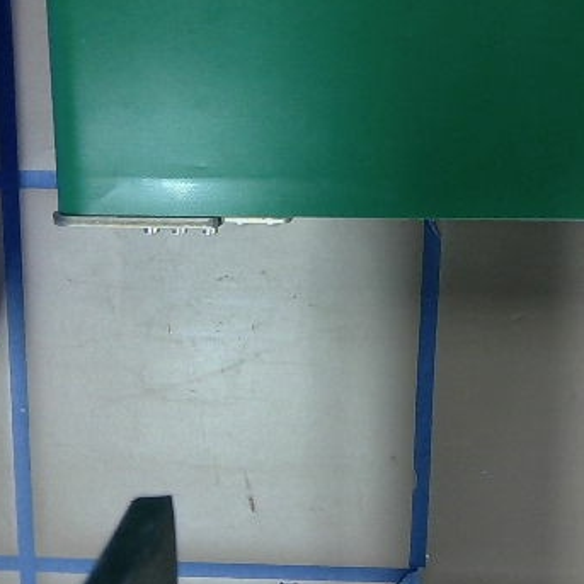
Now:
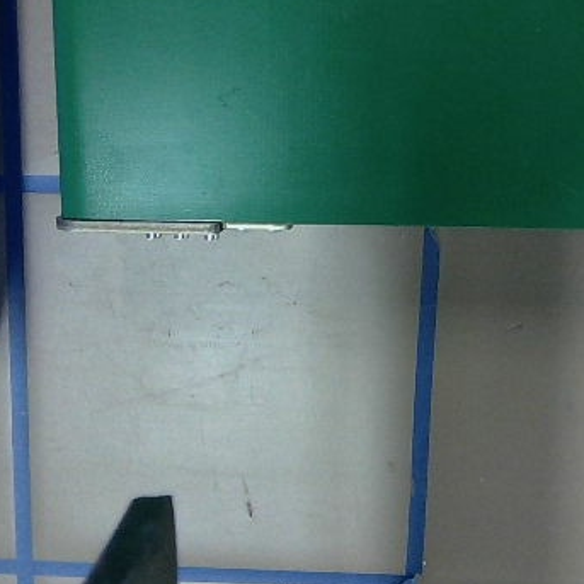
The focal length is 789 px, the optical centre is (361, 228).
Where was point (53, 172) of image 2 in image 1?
[50, 167]
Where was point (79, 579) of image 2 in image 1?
[80, 576]
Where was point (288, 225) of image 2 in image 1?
[287, 218]
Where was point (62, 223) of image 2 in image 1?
[59, 219]
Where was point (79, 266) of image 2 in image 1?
[77, 261]
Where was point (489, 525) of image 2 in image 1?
[492, 517]
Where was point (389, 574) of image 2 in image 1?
[392, 568]
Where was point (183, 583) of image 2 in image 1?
[185, 579]
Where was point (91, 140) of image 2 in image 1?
[87, 134]
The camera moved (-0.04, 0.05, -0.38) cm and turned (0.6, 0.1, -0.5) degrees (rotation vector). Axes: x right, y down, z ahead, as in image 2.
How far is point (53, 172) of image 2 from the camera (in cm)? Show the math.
In image 1: (50, 167)
Lens distortion: small
With the camera's turn undone = (50, 167) rotated by (-0.6, -0.1, 0.5) degrees = (49, 173)
Parallax in x = 49 - 53 = -4 px, too small to triangulate
Estimated depth ≈ 45.0 cm
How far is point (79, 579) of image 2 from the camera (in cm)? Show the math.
In image 1: (80, 576)
Lens distortion: small
With the camera's turn undone = (80, 576) rotated by (-0.6, -0.1, 0.5) degrees = (74, 584)
Parallax in x = 74 - 79 = -5 px, too small to triangulate
Estimated depth ≈ 49.0 cm
